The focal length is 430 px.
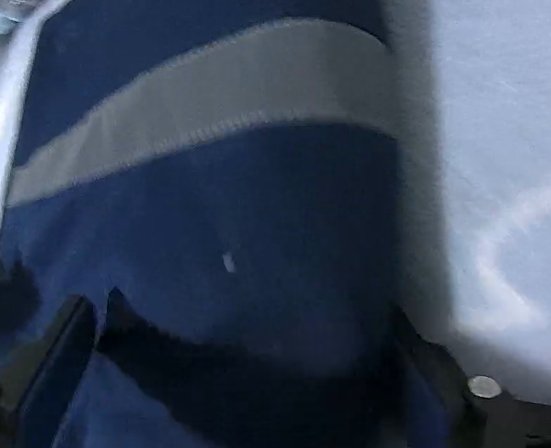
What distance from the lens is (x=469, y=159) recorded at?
3.70 inches

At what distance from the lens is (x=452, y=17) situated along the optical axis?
10.2 centimetres

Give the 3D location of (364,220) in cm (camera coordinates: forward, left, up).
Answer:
(9.1, -1.9, 0.0)

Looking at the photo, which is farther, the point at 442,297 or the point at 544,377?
the point at 442,297

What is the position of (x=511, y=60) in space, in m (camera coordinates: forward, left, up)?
(0.089, -0.059, 0.038)

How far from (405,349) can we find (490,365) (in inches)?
0.77

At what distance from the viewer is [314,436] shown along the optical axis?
3.22 inches

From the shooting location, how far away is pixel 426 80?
10.6cm

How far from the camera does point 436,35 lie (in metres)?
0.10

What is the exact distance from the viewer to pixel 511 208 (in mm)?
84

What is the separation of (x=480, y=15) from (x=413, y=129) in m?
0.04

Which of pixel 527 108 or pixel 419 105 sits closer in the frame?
pixel 527 108

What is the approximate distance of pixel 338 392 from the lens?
84mm

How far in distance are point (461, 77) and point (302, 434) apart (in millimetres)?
91

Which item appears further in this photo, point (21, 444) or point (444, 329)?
point (444, 329)

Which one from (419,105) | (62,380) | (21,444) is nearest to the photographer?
(21,444)

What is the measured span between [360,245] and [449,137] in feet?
0.12

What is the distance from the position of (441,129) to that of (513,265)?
0.04 m

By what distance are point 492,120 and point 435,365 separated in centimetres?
5.6

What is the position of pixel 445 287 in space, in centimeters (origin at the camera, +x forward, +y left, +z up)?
(9.2, -3.9, -1.5)

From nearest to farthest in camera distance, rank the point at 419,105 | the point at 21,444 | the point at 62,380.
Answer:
1. the point at 21,444
2. the point at 62,380
3. the point at 419,105

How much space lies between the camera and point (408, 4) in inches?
4.50

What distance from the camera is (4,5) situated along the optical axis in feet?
1.91
